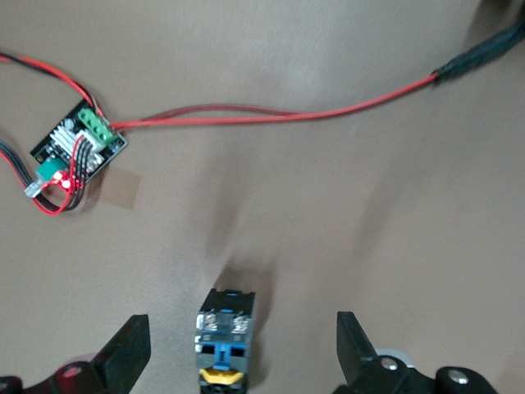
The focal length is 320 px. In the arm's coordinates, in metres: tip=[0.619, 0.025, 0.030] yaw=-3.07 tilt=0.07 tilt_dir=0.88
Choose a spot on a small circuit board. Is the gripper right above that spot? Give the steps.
Small circuit board: pixel (52, 152)
Where the gripper would land: (248, 305)
Gap right in the picture ~ -0.117 m
Gap up in the picture ~ 0.090 m
Picture right, in the arm's axes = (cos(yaw), sin(yaw)) = (cos(-3.07), sin(-3.07)) = (-0.997, -0.072)
Picture up, in the arm's axes = (-sin(yaw), cos(yaw)) = (0.072, -0.997)
Move = gap right * picture right + gap up * picture up = -0.117 * (-0.997, -0.072) + 0.090 * (0.072, -0.997) = (0.123, -0.081) m
Goal = tip + move = (0.619, 0.025) + (0.123, -0.081) = (0.742, -0.056) m
Distance to move = sqrt(0.123**2 + (-0.081)**2) = 0.147 m
Lined up (within 0.02 m)? 0.147 >= 0.02, so no
